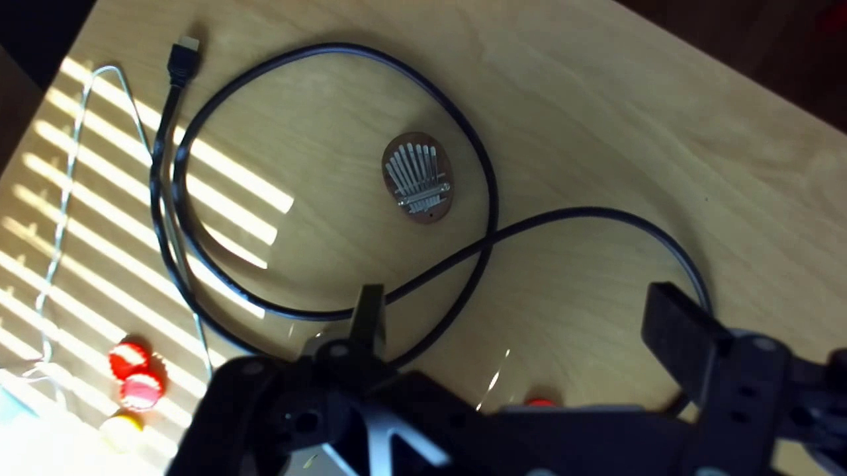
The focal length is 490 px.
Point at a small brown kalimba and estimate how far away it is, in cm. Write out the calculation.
Location: (418, 176)
Opposite edges: (407, 133), (430, 223)
Size in the image = √((430 - 407)² + (223 - 133)²) = 93 px
Real size ≈ 6.9 cm
Distance = focal length · real size / size in the image = 490 · 6.9 / 93 = 36.4 cm
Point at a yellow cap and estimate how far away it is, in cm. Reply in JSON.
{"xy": [122, 431], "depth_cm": 40.0}
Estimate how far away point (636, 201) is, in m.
0.366
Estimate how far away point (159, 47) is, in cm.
39.0
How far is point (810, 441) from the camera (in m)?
0.115
